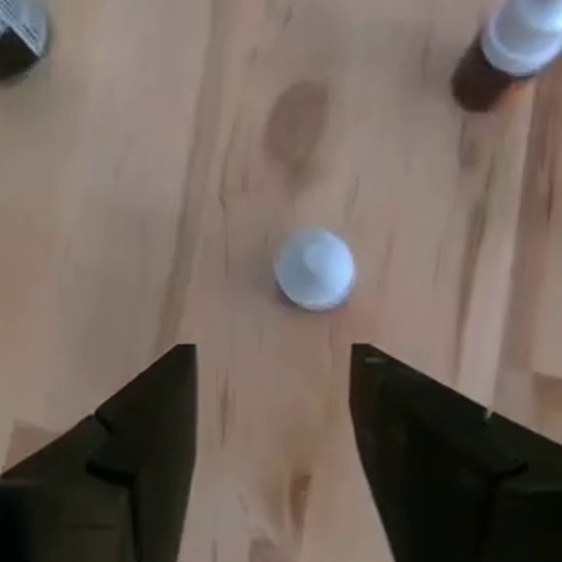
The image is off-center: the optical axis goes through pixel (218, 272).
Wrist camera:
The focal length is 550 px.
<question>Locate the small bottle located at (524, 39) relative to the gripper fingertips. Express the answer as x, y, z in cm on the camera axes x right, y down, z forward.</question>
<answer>(5.6, -7.0, 1.2)</answer>
